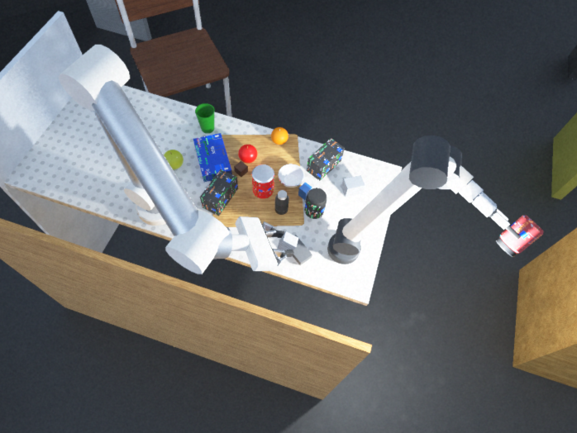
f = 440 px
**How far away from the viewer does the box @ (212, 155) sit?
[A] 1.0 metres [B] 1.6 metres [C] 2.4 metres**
[B]

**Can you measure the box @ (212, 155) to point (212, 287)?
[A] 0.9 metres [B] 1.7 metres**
[A]

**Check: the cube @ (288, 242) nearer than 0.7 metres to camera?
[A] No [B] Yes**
[A]

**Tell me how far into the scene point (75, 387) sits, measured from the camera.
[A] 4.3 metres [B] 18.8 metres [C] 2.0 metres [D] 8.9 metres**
[C]

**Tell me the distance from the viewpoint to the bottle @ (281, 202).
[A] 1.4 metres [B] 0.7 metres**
[A]

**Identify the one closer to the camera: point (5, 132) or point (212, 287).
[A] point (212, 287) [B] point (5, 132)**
[B]

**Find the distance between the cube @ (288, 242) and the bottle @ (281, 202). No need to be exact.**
0.3 metres

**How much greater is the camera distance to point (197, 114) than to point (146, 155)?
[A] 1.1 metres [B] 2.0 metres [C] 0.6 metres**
[C]

